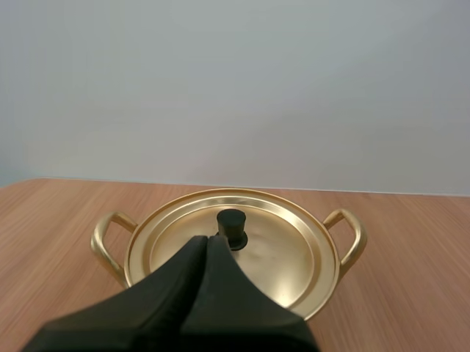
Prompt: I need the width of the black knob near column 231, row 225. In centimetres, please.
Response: 2.0 cm.

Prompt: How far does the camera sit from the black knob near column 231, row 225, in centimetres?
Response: 21.3 cm.

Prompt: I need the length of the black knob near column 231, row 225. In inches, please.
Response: 1.2 in.

